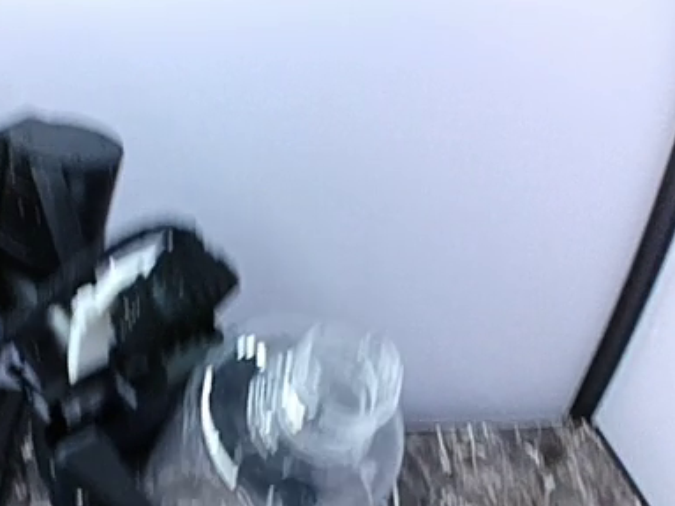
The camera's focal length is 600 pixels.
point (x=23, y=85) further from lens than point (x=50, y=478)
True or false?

True

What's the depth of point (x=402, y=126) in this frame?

About 57.4 centimetres

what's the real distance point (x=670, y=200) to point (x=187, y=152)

About 55.3 centimetres

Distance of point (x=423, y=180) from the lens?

About 60.6 centimetres

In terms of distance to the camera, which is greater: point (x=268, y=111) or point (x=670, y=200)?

Point (x=670, y=200)

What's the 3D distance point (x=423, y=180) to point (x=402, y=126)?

About 6.3 centimetres

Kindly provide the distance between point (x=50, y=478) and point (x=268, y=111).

About 39.5 centimetres

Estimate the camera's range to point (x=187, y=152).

About 53.8 centimetres

